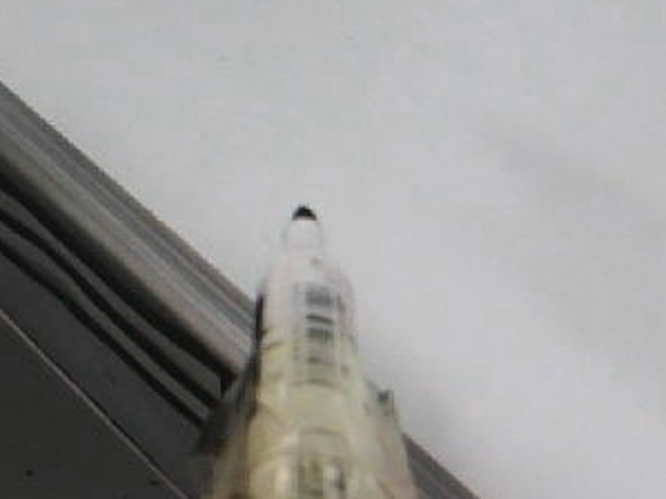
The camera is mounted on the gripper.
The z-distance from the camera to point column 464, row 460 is 27 centimeters.
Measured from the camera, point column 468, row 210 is 26 centimeters away.
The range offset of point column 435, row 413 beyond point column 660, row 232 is 4 centimeters.
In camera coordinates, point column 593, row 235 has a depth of 24 centimeters.
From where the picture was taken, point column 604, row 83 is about 25 centimeters away.
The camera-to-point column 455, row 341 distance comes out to 26 centimeters.
